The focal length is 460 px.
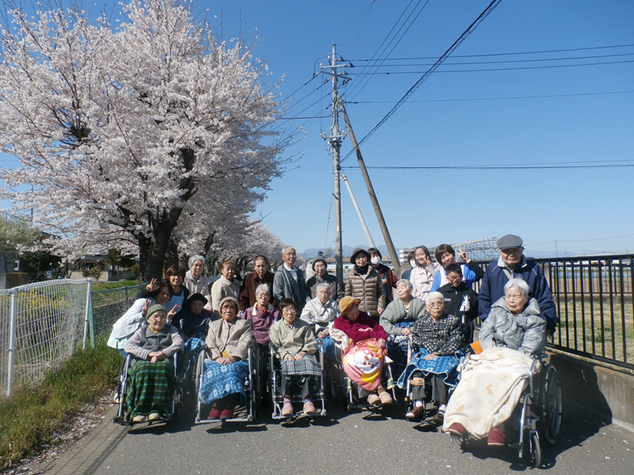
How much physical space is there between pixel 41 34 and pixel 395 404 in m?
12.1

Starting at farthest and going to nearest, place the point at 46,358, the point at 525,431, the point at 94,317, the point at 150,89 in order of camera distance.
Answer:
1. the point at 150,89
2. the point at 94,317
3. the point at 46,358
4. the point at 525,431

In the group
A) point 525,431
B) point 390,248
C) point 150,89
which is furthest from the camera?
point 390,248

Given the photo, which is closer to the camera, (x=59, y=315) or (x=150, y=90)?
(x=59, y=315)

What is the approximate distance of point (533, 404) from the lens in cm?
381

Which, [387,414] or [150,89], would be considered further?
[150,89]

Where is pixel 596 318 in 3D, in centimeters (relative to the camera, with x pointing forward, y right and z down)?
(1054, 636, 185)

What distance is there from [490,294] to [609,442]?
1632 mm

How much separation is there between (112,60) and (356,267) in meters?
9.77

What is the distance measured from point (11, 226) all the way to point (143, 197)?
86.7 ft

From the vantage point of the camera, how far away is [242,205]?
1523 centimetres

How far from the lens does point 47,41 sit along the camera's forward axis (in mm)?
11492

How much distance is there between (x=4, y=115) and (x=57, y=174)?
2.01 metres

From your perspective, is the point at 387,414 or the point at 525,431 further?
the point at 387,414

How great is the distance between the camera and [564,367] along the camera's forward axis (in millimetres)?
4961

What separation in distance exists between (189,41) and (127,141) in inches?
149

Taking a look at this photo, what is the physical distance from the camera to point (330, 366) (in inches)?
213

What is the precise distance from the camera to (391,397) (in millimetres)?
5238

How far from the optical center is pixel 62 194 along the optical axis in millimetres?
11211

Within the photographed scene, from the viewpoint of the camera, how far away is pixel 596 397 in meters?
4.52

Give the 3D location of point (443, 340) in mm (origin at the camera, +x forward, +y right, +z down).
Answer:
(4809, 1313, 1066)

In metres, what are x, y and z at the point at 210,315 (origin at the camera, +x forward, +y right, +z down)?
(5.93, -1.37, 1.00)

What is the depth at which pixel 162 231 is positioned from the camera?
514 inches
